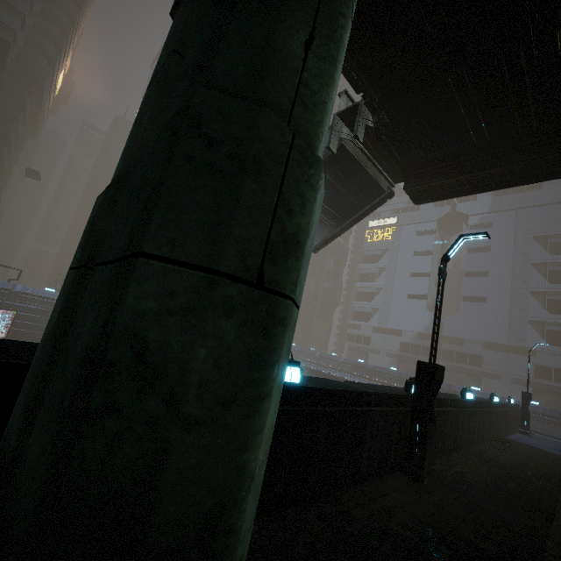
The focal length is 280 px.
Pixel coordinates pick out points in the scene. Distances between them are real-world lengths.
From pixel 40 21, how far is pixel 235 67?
7151 centimetres

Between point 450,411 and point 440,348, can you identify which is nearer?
point 450,411

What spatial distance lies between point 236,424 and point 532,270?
252 feet

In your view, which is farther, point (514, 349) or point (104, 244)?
point (514, 349)

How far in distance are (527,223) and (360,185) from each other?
68.3 m

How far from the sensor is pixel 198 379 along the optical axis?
0.86 metres

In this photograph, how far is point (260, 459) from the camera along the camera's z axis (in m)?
1.08

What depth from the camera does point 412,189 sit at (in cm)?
1264

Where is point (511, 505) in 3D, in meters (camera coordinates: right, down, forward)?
(5.90, 5.74, 7.16)

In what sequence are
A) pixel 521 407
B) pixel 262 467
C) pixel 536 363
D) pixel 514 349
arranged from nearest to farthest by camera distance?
1. pixel 262 467
2. pixel 521 407
3. pixel 536 363
4. pixel 514 349

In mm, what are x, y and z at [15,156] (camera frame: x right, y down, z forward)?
(-53735, -25136, 56844)

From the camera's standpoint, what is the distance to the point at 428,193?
1262 centimetres

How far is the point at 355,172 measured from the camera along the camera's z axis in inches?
527

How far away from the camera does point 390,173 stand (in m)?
14.2

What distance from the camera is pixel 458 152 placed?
424 inches

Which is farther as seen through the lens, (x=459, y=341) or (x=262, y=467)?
(x=459, y=341)

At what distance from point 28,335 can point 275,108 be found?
4485cm

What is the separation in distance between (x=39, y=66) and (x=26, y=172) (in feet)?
55.0

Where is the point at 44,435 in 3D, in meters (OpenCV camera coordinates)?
(-0.92, 0.60, 1.09)

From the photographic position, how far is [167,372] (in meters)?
0.84

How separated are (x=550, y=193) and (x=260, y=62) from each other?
83.6 metres

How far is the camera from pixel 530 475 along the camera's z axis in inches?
406

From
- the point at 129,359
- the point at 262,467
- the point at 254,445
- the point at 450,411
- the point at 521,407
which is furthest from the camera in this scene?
the point at 521,407
